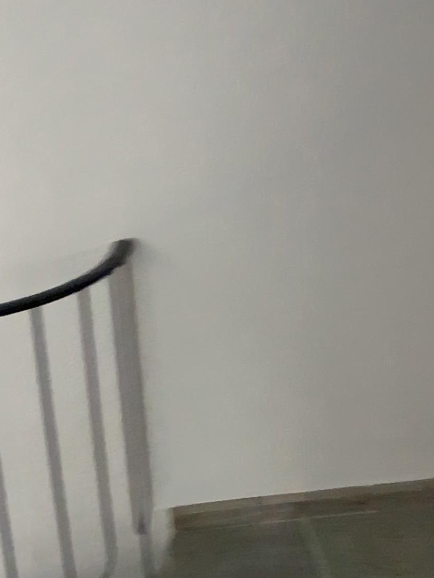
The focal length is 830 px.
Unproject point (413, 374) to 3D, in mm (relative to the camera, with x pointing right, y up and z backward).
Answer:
(565, -246, -2427)

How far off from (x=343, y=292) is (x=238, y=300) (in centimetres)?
29

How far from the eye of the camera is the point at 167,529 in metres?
2.48

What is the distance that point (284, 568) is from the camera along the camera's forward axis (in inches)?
89.9

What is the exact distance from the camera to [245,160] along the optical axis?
214 centimetres

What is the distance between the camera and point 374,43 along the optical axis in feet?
6.86

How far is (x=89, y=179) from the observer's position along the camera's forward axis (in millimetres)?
2102

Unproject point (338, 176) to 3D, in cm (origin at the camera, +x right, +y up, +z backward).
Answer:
(32, 30, -220)

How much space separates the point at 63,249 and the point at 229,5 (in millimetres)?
752

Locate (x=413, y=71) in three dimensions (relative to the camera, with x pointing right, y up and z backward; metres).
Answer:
(0.50, 0.56, -2.13)

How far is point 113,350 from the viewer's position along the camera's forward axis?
7.48 feet

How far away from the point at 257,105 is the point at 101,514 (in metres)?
1.26

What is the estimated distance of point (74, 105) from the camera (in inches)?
80.0

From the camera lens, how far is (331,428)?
2.46 meters

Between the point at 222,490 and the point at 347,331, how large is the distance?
62 centimetres

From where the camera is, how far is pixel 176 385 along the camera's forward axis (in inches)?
92.3
